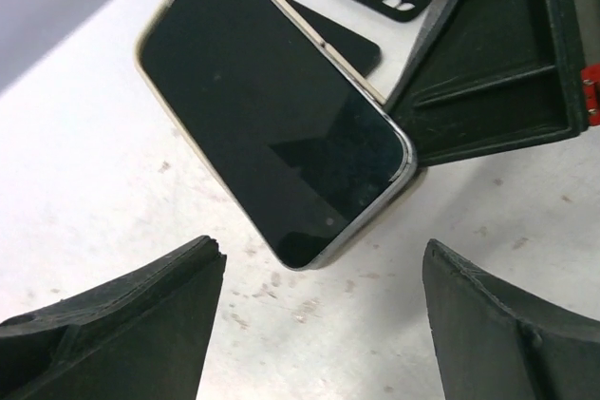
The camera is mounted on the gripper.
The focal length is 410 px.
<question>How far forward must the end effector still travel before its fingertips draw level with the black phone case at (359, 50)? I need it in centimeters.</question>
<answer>~23.8 cm</answer>
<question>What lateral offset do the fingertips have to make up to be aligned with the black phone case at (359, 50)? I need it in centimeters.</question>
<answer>right: 2.5 cm</answer>
